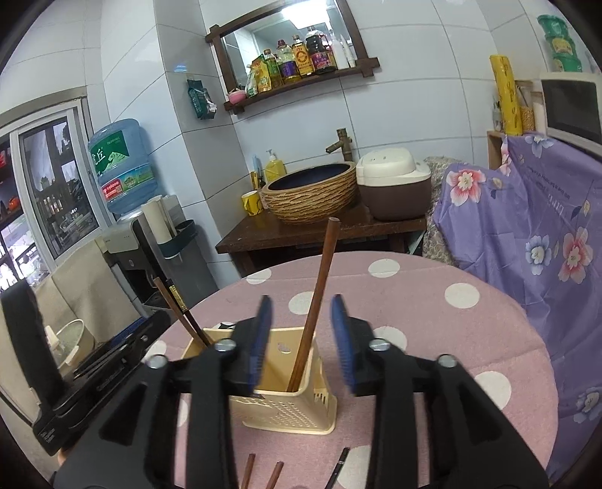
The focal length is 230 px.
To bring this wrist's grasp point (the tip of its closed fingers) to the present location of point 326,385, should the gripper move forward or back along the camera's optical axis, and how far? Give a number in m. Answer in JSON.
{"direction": "forward", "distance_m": 0.098}

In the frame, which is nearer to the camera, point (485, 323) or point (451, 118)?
point (485, 323)

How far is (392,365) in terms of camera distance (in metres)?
0.065

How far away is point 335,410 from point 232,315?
32.3 cm

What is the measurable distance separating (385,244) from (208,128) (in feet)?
2.934

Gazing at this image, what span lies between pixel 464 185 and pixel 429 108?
523 mm

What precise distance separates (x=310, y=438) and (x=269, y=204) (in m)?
0.750

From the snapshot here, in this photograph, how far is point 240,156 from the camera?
1.135m

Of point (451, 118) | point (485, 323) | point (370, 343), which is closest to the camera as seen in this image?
point (370, 343)

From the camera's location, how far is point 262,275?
1.983ft

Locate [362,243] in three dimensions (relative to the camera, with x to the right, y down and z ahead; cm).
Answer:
(21.2, 0.4, 78.9)

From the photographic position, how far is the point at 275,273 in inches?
23.46

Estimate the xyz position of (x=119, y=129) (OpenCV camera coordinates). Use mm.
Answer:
(-711, -440, 609)

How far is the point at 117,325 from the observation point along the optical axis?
2.597ft

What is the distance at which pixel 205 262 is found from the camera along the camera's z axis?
1.060 metres

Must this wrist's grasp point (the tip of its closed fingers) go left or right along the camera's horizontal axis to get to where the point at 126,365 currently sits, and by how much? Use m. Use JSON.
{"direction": "left", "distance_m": 0.116}

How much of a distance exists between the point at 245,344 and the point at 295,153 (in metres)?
1.120

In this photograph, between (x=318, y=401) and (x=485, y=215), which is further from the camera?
(x=485, y=215)

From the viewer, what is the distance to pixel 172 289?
0.224 m

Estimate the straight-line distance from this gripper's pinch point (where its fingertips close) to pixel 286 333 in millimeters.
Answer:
99

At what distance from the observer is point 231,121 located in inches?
41.93

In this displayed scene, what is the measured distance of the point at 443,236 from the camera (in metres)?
0.606

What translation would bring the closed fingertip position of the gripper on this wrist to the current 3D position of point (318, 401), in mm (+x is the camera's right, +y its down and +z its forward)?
(15, 115, 53)

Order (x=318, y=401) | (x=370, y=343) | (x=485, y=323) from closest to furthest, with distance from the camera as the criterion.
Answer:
1. (x=370, y=343)
2. (x=318, y=401)
3. (x=485, y=323)

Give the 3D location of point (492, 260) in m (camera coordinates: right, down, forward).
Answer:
(0.580, 0.053, 0.523)

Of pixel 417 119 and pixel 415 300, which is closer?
pixel 415 300

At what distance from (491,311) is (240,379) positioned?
417 millimetres
